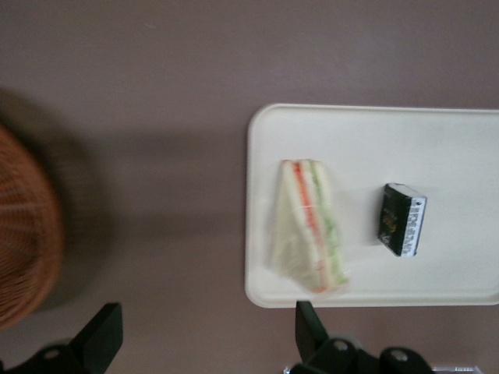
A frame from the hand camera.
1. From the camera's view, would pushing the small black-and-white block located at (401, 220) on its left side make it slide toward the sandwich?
No.
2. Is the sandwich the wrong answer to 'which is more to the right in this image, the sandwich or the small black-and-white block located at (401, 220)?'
Yes.
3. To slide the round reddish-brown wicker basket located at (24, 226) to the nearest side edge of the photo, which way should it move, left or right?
Left.
